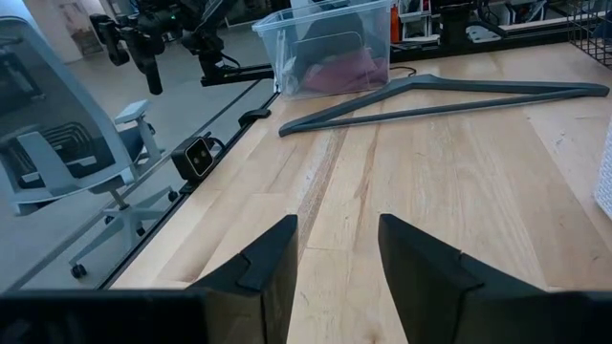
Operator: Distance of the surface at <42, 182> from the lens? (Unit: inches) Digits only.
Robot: 54.2
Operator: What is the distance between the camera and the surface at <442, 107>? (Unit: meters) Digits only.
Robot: 0.460
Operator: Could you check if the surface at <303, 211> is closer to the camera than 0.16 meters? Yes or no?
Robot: No
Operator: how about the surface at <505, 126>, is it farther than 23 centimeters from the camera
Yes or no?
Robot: Yes
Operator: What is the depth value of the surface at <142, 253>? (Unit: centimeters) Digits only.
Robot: 33.7
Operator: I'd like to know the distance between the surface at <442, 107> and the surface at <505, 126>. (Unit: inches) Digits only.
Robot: 3.7
